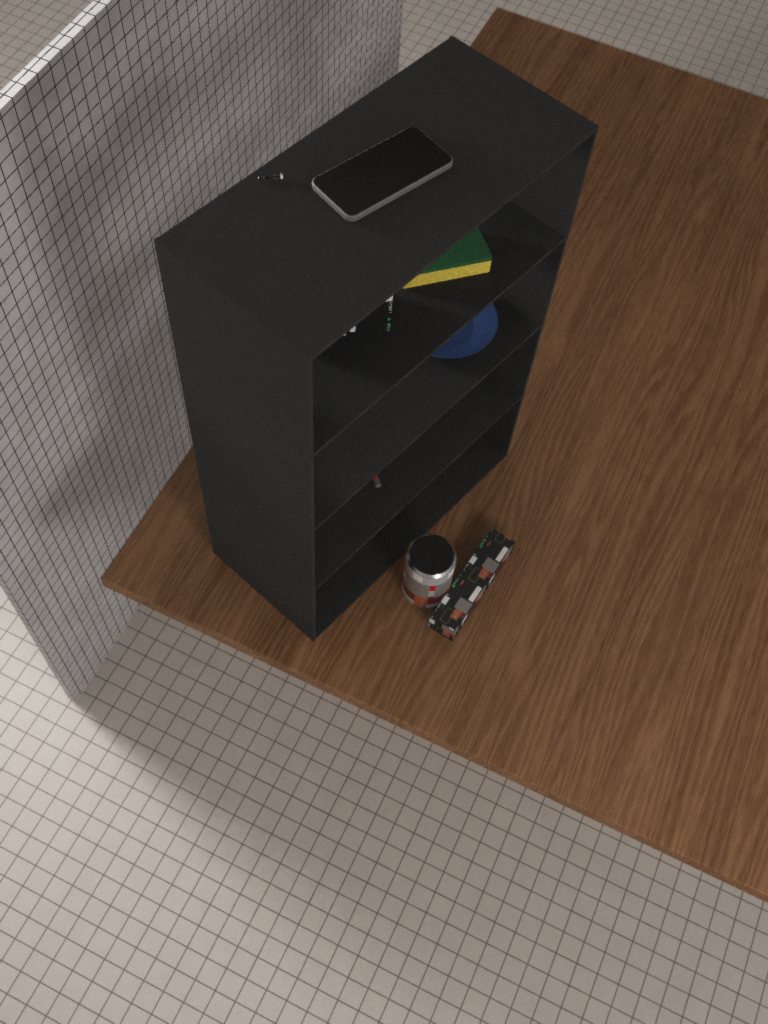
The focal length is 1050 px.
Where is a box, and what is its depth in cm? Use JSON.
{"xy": [471, 584], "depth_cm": 160.9}
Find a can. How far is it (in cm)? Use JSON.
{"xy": [428, 570], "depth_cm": 153.7}
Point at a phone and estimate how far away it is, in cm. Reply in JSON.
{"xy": [381, 173], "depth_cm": 112.0}
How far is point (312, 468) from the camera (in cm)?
117.2
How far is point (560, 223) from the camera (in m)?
1.322
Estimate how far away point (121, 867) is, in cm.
220.2
